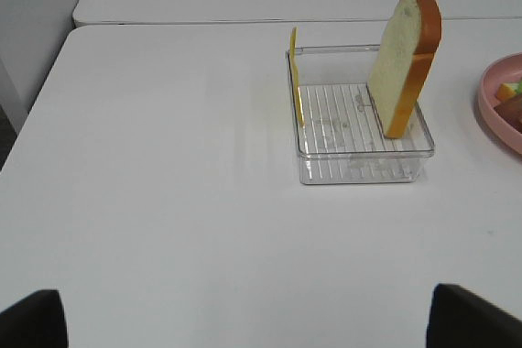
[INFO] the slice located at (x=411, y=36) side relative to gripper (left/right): right
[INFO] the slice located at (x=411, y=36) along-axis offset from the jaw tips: 37.2cm
